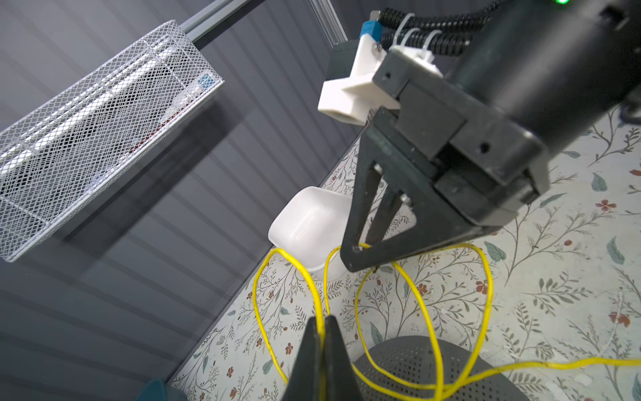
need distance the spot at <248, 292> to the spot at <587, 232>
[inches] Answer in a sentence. Measured in 3D, the distance from the spot at <248, 292> to the spot at <587, 232> is 23.4 inches.
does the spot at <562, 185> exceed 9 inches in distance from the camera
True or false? True
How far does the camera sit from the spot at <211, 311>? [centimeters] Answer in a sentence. Relative to the camera, the spot at <211, 311> sits at a depth of 58.8 centimeters.
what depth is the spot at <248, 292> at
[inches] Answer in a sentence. The depth of the spot at <248, 292> is 21.8 inches.
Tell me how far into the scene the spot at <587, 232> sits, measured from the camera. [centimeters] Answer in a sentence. In camera coordinates, the spot at <587, 232> has a depth of 26.2 centimeters.
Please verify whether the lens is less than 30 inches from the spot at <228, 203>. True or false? True
